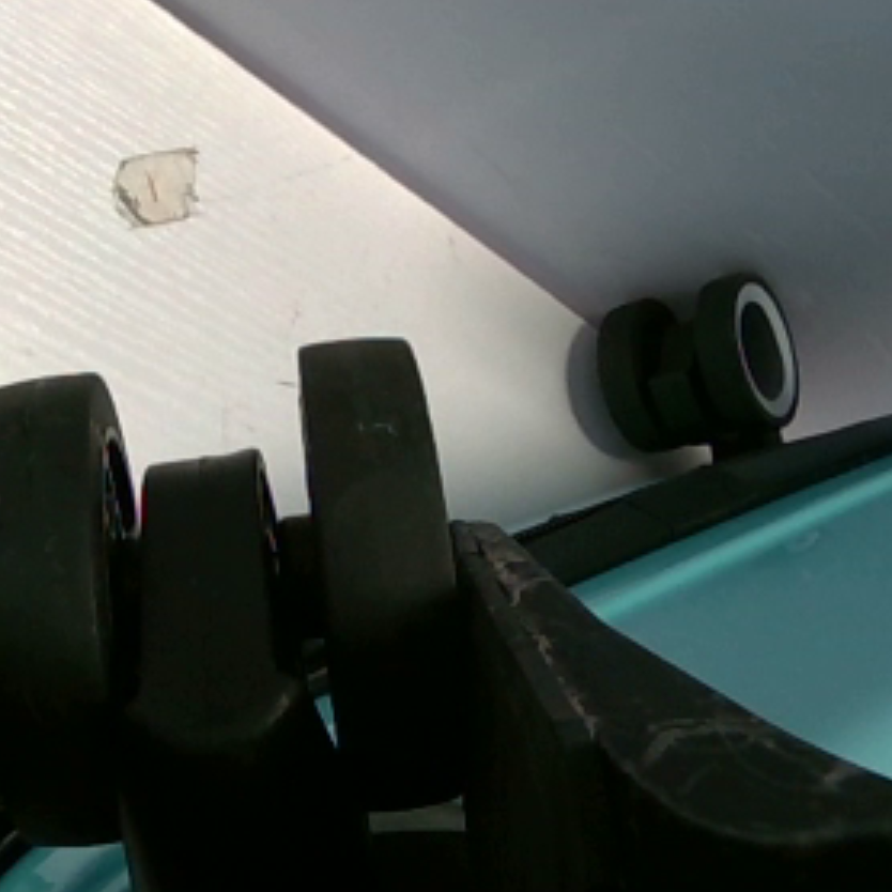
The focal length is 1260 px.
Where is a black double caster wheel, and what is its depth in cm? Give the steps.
Pixel: (710, 380)
Opposite edges: (603, 396), (793, 349)
Size in pixels = √((793 − 603)² + (396 − 349)²) = 196 px
Physical size ≈ 6.4 cm
Depth = focal length × physical size / size in pixels = 1260 × 6.4 / 196 = 41.1 cm
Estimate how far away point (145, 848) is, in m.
0.119
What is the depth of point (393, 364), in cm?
13.2
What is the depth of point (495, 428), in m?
0.418
